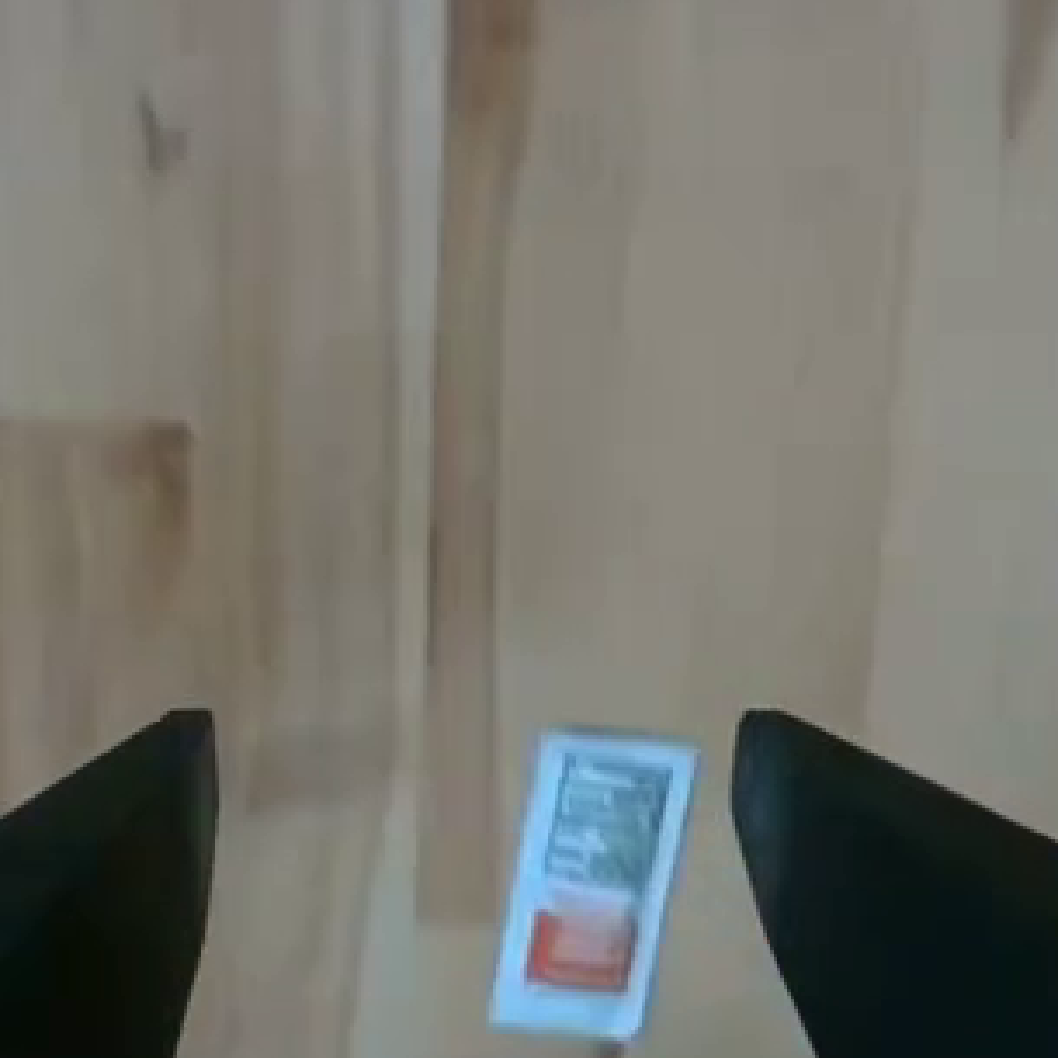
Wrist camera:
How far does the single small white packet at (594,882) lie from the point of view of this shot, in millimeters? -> 225 millimeters or so.
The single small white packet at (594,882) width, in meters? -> About 0.032 meters, judging by the image.
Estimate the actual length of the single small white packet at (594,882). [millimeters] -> 64 millimeters, roughly.
